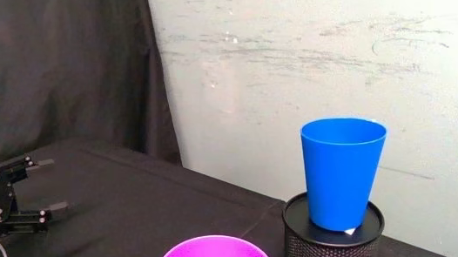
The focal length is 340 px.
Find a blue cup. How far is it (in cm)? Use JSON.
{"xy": [342, 147], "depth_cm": 24.6}
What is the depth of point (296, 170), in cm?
80.6
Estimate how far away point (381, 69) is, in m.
0.585
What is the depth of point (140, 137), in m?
1.020
